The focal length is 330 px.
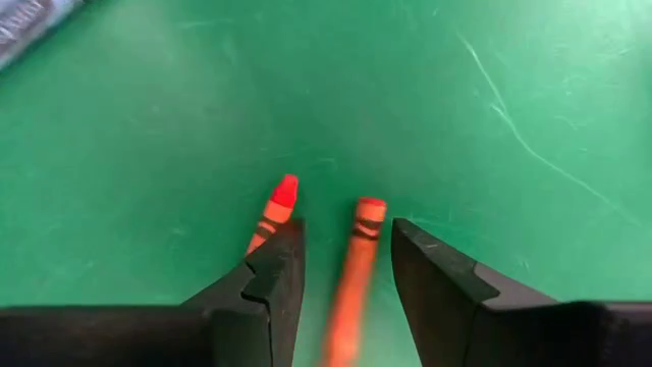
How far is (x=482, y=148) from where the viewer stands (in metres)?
0.12

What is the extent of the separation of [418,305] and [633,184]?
0.10 m

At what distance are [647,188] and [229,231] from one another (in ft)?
0.49

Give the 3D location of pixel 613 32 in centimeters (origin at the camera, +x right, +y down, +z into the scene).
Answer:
(10.2, -5.2, 11.6)

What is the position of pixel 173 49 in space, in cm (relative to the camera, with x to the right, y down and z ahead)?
(-5.0, -4.3, 10.9)

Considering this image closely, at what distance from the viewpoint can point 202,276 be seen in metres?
0.11

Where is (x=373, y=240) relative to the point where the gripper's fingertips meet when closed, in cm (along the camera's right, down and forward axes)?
(0.6, 0.1, 0.3)

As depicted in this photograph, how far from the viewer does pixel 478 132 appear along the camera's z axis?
0.377ft

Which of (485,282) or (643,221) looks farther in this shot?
(643,221)

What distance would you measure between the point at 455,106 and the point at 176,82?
9.5 cm

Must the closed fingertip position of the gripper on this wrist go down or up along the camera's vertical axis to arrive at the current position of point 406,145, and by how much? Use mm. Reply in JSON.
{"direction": "up", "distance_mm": 31}

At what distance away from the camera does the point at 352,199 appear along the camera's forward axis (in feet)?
0.37

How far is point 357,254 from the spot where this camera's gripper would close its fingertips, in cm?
0.7

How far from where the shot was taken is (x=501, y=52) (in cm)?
11.4

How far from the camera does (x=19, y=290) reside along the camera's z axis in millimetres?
109

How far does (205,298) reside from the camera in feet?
0.20

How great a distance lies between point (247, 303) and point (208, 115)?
2.83 inches

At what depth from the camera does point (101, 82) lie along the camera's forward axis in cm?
10.8

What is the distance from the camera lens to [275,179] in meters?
0.11

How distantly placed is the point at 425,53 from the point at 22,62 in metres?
0.13

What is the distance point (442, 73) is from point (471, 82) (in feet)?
0.03

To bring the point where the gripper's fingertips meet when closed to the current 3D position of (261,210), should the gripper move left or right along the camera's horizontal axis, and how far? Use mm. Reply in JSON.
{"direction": "left", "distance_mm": 32}

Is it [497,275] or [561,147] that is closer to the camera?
[497,275]

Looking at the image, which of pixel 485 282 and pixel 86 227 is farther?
pixel 86 227

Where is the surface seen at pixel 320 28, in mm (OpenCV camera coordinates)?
(-1, -51, 111)
